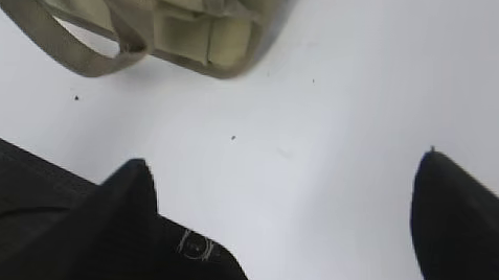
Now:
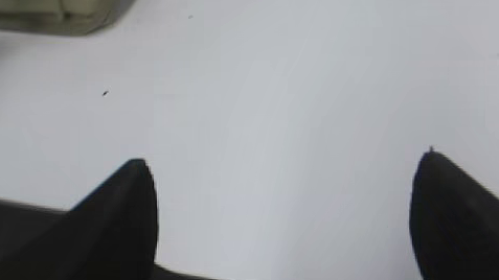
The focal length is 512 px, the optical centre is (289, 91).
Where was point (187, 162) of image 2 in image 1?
[291, 217]
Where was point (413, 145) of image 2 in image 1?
hidden
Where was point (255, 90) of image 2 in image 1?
[357, 166]
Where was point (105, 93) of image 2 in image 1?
[233, 137]
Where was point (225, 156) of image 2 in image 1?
[322, 219]
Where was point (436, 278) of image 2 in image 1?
on the gripper
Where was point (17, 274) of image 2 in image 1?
on the gripper
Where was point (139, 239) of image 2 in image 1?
on the gripper
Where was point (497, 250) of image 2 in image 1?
on the gripper
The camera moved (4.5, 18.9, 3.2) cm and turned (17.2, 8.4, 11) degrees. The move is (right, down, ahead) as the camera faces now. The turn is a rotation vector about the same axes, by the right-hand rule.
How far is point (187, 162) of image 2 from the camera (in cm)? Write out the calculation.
Match in image 1: (291, 217)
Lens distortion: small
Corrected for the turn = (291, 217) rotated by (-17.2, -8.4, -11) degrees = (254, 404)
Parallax in y = 404 − 162 = 242 px
Pixels from centre = 404 − 91 = 313 px
Depth = (focal length × move down − pixels from centre × move ahead) / parallax = (512 × 18.9 − 313 × 3.2) / 242 = (9676.8 − 1001.6) / 242 = 8675.2 / 242 = 35.8 cm
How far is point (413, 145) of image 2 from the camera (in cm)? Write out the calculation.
Match in image 1: hidden, so can't triangulate
Depth by eye ≈ 35.7 cm
